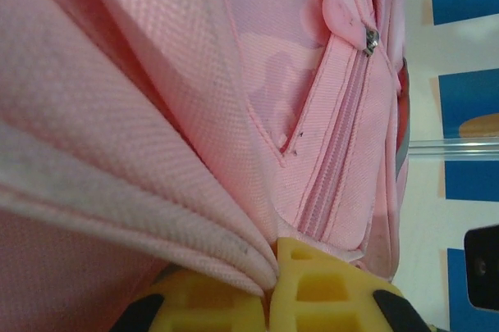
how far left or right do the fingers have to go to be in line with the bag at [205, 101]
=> 1.3 cm left
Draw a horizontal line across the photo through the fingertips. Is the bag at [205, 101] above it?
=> yes
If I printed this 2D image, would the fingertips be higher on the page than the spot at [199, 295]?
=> yes
